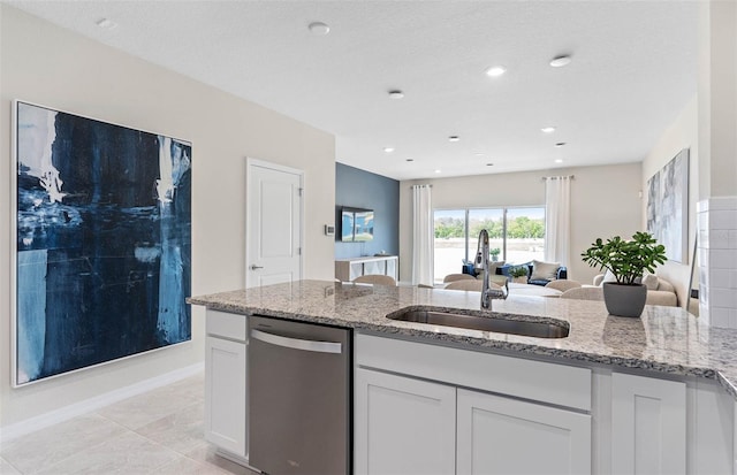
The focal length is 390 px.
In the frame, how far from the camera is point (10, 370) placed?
2295 mm

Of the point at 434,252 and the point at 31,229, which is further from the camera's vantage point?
the point at 434,252

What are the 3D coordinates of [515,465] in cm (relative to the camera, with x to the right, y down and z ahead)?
(49, 76, 130)

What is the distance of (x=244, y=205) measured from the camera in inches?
152

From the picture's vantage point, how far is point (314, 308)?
1.79 metres

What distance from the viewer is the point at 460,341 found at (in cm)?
137

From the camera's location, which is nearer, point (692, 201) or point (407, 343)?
point (407, 343)

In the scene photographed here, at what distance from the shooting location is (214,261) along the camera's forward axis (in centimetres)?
357

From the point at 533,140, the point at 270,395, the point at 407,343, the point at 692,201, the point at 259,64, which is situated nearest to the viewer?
the point at 407,343

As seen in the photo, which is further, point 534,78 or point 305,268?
point 305,268

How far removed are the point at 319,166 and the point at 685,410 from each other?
433 centimetres

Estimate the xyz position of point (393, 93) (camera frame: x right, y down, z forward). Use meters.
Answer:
(0.23, -1.34, 3.62)

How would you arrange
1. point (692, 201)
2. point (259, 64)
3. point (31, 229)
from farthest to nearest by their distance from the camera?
point (692, 201), point (259, 64), point (31, 229)

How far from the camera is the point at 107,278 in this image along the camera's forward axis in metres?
2.71

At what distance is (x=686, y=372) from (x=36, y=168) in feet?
10.7

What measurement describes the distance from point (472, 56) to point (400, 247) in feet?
21.7

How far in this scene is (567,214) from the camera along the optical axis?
24.3ft

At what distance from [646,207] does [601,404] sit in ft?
20.3

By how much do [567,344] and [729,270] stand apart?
32.1 inches

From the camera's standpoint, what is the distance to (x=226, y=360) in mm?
1976

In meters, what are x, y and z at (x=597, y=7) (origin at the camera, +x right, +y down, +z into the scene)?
(1.33, -1.34, 2.26)

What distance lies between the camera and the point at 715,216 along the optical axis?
1.52 m

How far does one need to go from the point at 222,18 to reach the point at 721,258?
9.36 feet
